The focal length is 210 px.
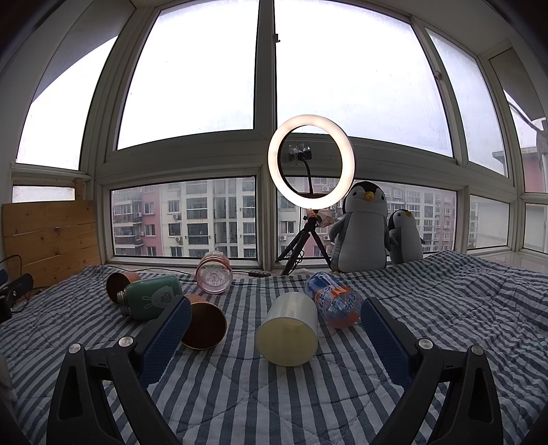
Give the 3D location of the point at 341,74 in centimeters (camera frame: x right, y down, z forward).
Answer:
(27.1, -66.7, 63.9)

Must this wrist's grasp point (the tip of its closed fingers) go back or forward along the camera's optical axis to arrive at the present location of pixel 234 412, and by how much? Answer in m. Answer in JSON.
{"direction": "forward", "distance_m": 0.021}

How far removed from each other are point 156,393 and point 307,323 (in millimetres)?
194

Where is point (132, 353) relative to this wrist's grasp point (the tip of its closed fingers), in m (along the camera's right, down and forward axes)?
(-0.055, 0.007, -0.072)

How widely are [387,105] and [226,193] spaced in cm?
75.8

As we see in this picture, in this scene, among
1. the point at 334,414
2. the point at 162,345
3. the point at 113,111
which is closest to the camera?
the point at 162,345

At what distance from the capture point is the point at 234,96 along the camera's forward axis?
0.626 m

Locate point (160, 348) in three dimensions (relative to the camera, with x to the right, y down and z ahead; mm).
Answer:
(-48, 47, 71)

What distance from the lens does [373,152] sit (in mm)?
638

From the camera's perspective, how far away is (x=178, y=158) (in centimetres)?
63.1

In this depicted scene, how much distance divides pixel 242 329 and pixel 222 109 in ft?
2.270

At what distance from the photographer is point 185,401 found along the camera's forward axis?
0.517 ft

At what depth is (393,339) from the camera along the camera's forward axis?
0.069 metres

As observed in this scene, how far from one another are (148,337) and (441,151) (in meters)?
1.127

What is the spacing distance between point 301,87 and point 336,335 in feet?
2.630

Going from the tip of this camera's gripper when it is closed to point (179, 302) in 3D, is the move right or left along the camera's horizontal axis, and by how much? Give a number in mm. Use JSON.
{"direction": "left", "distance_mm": 50}

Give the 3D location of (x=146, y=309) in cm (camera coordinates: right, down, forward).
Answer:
(-22.3, 12.5, 30.4)

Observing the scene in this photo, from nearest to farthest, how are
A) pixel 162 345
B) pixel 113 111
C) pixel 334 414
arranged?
pixel 162 345, pixel 334 414, pixel 113 111

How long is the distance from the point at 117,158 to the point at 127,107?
24.7 cm

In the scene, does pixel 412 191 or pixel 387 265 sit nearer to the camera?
pixel 387 265

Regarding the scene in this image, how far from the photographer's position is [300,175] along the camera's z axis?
0.615 m

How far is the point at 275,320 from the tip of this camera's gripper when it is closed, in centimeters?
11.3

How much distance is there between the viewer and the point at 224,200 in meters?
0.720

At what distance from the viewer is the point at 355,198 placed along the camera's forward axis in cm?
60.8

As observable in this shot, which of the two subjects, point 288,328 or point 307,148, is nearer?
point 288,328

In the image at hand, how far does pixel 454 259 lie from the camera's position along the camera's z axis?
490 millimetres
